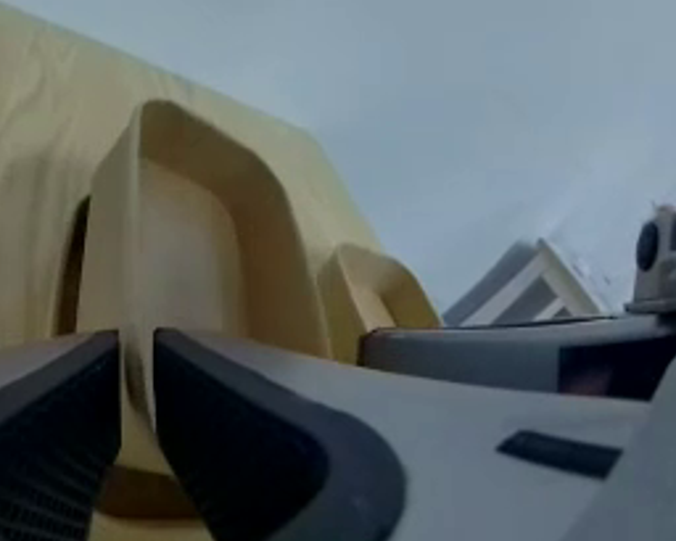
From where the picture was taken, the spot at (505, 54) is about 702 mm away.
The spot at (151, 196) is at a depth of 179 mm.
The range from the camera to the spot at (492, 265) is 1323 mm.
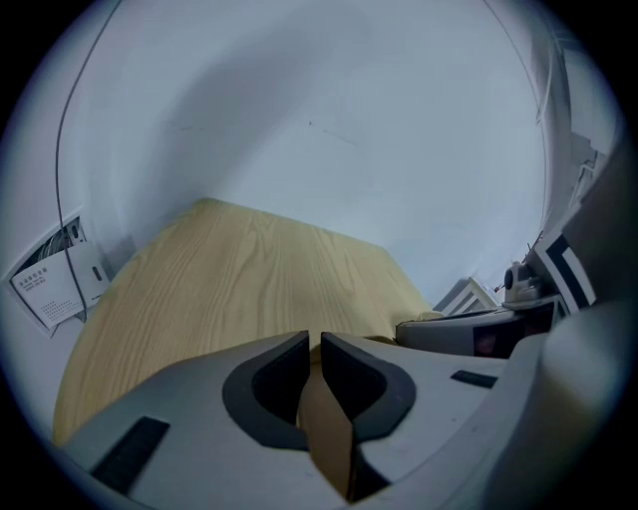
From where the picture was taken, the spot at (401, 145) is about 327 mm away.
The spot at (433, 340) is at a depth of 91 mm.
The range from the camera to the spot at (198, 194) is 309 mm.
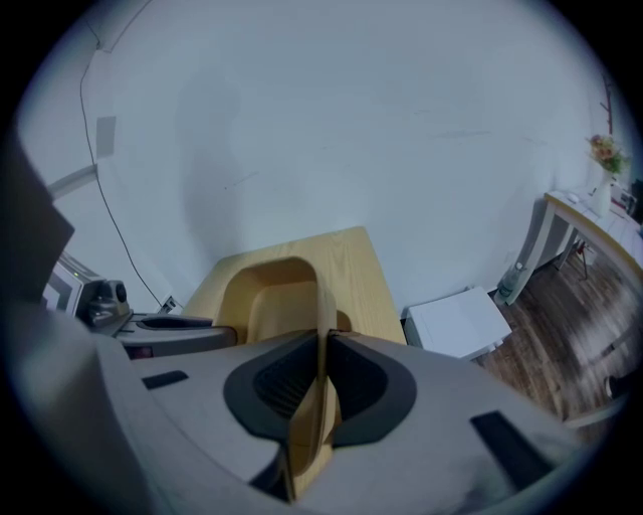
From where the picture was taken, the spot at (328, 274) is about 341 mm away.
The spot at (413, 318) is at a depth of 586 mm.
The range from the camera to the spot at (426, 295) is 633 mm.
